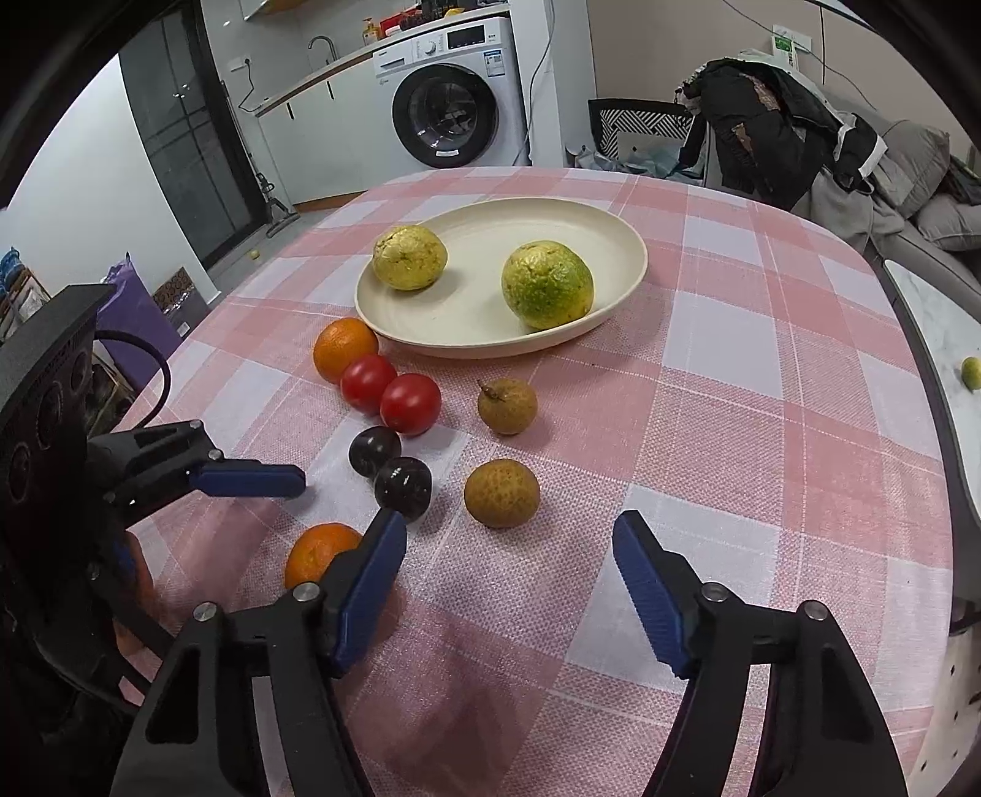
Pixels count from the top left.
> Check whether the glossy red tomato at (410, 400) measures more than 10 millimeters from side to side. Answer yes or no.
yes
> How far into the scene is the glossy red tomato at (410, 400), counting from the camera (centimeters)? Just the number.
16.5
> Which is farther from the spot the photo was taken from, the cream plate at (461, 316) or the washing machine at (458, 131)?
washing machine
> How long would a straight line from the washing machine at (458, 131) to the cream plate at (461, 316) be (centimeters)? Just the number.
155.6
